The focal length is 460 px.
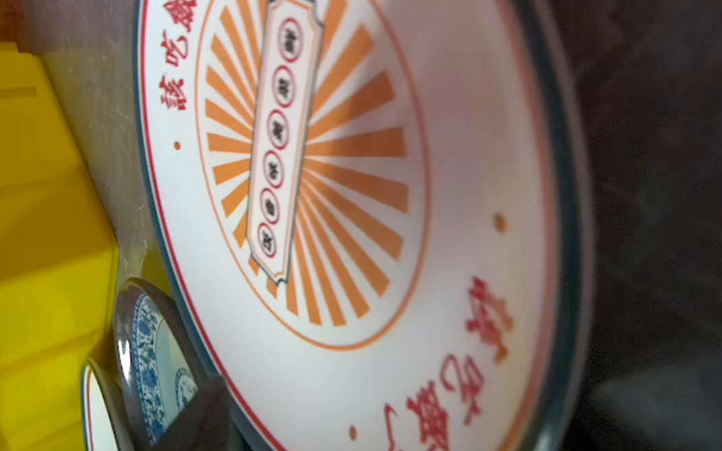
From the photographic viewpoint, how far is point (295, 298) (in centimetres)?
14.4

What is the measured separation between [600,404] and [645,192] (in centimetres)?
4.0

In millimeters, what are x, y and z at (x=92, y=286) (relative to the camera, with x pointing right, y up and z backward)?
(-183, -36, -326)

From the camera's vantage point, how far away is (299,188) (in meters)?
0.132

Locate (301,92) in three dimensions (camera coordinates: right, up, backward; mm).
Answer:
(-16, 34, -120)

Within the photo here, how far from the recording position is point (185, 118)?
170 mm

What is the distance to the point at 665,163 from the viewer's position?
0.071 meters

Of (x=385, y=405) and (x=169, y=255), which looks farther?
(x=169, y=255)

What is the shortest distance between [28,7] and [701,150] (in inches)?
19.67

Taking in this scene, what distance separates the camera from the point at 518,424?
0.084 metres

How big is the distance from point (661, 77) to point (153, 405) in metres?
0.311

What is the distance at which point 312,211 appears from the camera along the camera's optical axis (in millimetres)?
129

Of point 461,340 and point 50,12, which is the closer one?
point 461,340

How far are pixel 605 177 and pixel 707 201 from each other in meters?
0.014

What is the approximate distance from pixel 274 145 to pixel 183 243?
0.078 meters

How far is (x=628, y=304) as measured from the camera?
8.2 centimetres

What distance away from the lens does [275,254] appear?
0.489 ft

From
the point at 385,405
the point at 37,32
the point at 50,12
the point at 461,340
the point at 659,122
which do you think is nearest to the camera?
the point at 659,122

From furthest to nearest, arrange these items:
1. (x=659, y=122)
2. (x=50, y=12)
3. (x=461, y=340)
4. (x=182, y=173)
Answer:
(x=50, y=12) → (x=182, y=173) → (x=461, y=340) → (x=659, y=122)

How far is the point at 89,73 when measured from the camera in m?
0.288

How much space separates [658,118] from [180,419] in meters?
0.091

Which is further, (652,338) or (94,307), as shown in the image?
(94,307)

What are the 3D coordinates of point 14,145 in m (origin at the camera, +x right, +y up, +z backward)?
(-0.244, 0.054, -0.320)
